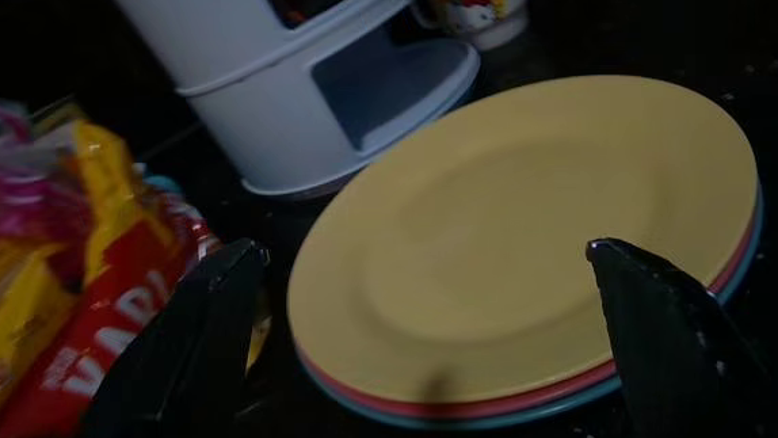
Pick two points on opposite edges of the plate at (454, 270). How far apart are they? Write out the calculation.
Real size ≈ 20.8 cm
Edge pixels: (295, 341), (746, 141)
Size in pixels = √((746 - 295)² + (341 - 141)²) = 493 px
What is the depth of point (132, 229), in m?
0.259
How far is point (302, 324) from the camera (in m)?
0.262
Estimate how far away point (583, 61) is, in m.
0.410
